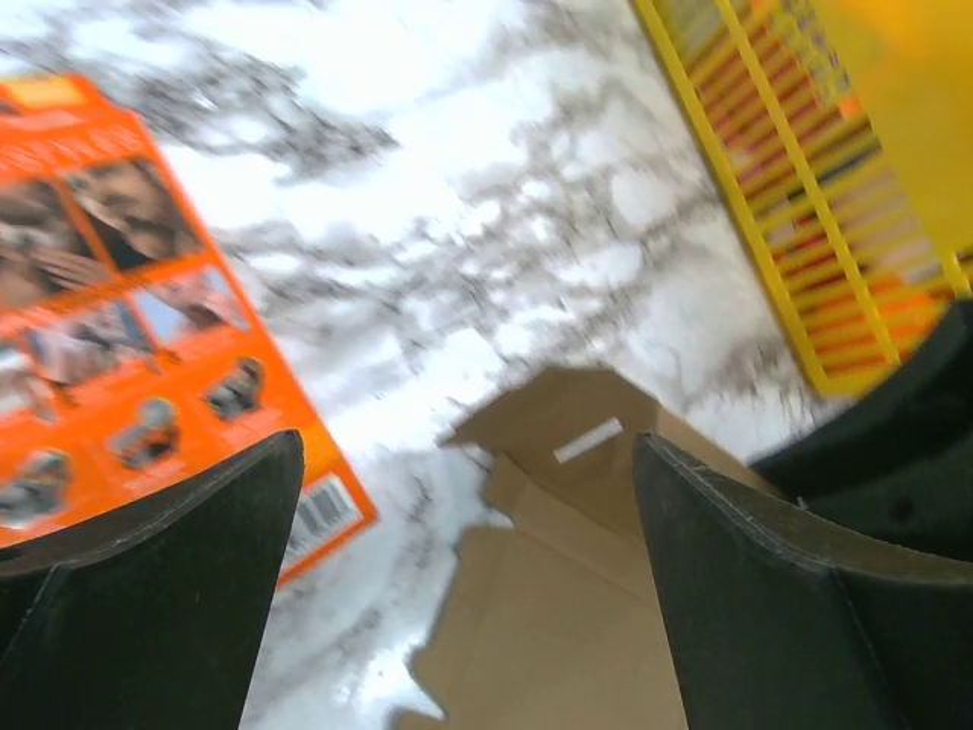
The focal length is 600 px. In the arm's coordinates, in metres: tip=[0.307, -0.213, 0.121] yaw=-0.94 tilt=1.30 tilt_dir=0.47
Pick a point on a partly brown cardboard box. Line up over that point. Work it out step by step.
Partly brown cardboard box: at (549, 639)
Going straight down, the gripper lands at: (360, 498)
Gap right in the image ~ 0.099 m
Gap up in the image ~ -0.050 m
Image right, in the arm's axes = (cos(yaw), sin(yaw)) = (cos(-0.94), sin(-0.94)) = (0.590, -0.808)
Image up, in the arm's axes = (-sin(yaw), cos(yaw)) = (0.808, 0.590)
Move = gap right * image right + gap up * image up = 0.099 * (0.590, -0.808) + (-0.050) * (0.808, 0.590) = (0.018, -0.109) m
New position = tip + move = (0.307, -0.213) + (0.018, -0.109) = (0.325, -0.322) m
Distance to move = sqrt(0.018**2 + (-0.109)**2) = 0.110 m
Lined up before moving (within 0.02 m)? 0.110 >= 0.02, so no
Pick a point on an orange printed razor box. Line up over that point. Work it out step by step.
Orange printed razor box: at (143, 371)
Going straight down, the gripper lands at: (360, 498)
Gap right in the image ~ -0.076 m
Gap up in the image ~ 0.033 m
Image right, in the arm's axes = (cos(yaw), sin(yaw)) = (cos(-0.94), sin(-0.94)) = (0.590, -0.808)
Image up, in the arm's axes = (-sin(yaw), cos(yaw)) = (0.808, 0.590)
Move = gap right * image right + gap up * image up = -0.076 * (0.590, -0.808) + 0.033 * (0.808, 0.590) = (-0.018, 0.081) m
New position = tip + move = (0.307, -0.213) + (-0.018, 0.081) = (0.289, -0.132) m
Distance to move = sqrt((-0.018)**2 + 0.081**2) = 0.083 m
Lined up before moving (within 0.02 m)? 0.083 >= 0.02, so no
